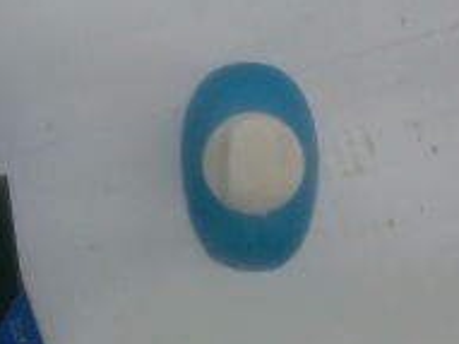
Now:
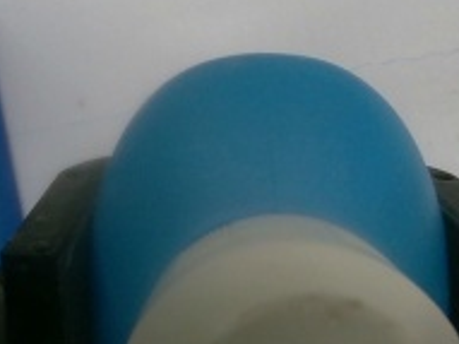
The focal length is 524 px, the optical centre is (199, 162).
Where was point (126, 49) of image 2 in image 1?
[87, 71]
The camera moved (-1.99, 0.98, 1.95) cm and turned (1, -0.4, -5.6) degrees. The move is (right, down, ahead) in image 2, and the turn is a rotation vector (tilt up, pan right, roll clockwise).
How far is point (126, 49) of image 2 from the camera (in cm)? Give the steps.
Match in image 1: (87, 71)
Lens distortion: small
Without the rotation = (87, 71) rotated by (-1, 0.4, 5.6) degrees = (100, 70)
Parallax in x = 100 - 126 = -26 px
Pixels from centre = 100 - 199 = -99 px
Depth = (focal length · move right - pixels from centre · move ahead) / parallax = (524 · (-1.99) - (-99) · 1.95) / (-26) = (-1042.76 - (-193.05)) / (-26) = -849.71 / (-26) = 32.7 cm
